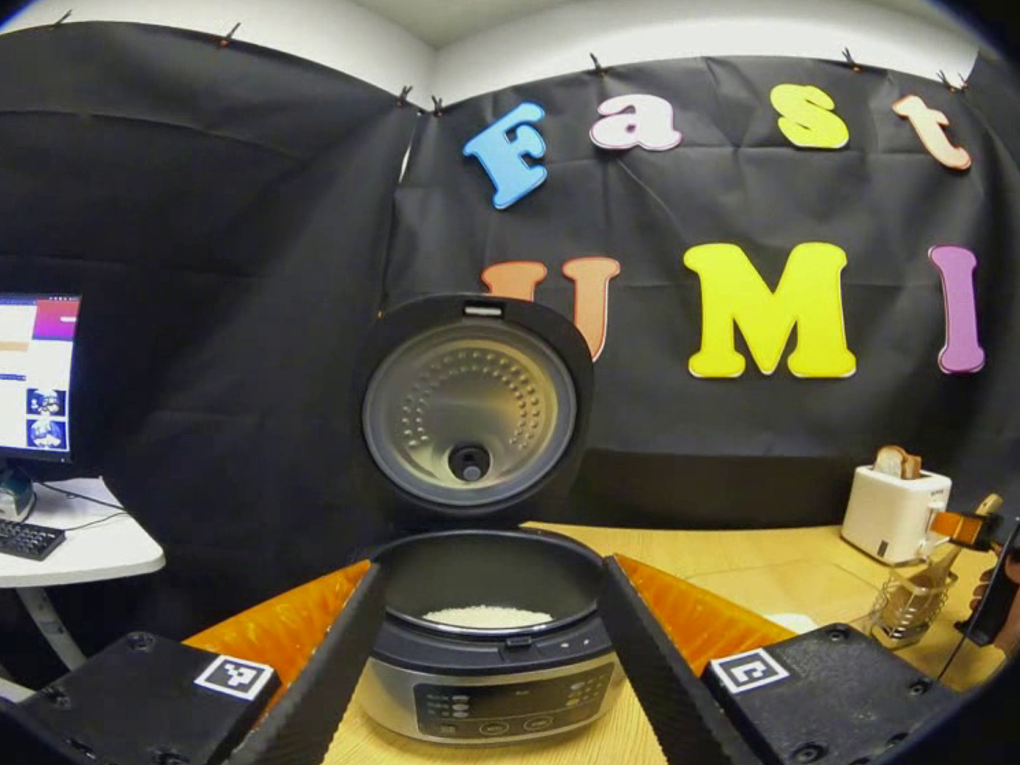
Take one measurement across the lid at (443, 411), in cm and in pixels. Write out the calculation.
Real size ≈ 19.4 cm
Opposite edges: (357, 411), (587, 411)
Size in pixels = 587 - 357 = 230 px
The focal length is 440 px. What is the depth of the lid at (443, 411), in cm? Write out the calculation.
Depth = focal length · real size / size in pixels = 440 · 19.4 / 230 = 37.1 cm
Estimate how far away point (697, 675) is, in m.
0.067
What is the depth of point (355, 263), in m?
1.011
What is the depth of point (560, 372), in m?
0.359
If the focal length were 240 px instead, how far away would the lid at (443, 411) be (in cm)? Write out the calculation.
Depth = focal length · real size / size in pixels = 240 · 19.4 / 230 = 20.2 cm
